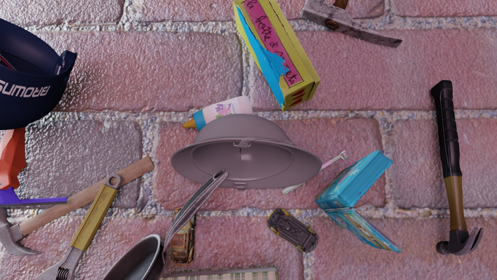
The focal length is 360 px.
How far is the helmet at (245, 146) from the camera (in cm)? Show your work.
Edges: (170, 161), (321, 161)
True span across the view ≈ 28.5 cm
Span in the image = 321 - 170 = 151 px
Distance = focal length · true span / span in the image = 360 · 28.5 / 151 = 67.9 cm
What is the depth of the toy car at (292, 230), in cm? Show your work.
Edges: (270, 214), (316, 247)
True span across the view ≈ 10.9 cm
Span in the image = √((316 - 270)² + (247 - 214)²) = 57 px
Distance = focal length · true span / span in the image = 360 · 10.9 / 57 = 68.8 cm
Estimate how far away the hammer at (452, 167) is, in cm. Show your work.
Edges: (450, 80), (457, 255)
True span across the view ≈ 33.0 cm
Span in the image = √((457 - 450)² + (255 - 80)²) = 175 px
Distance = focal length · true span / span in the image = 360 · 33.0 / 175 = 67.9 cm
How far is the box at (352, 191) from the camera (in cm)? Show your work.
Edges: (379, 150), (379, 249)
True span across the view ≈ 16.5 cm
Span in the image = 249 - 150 = 99 px
Distance = focal length · true span / span in the image = 360 · 16.5 / 99 = 60.0 cm
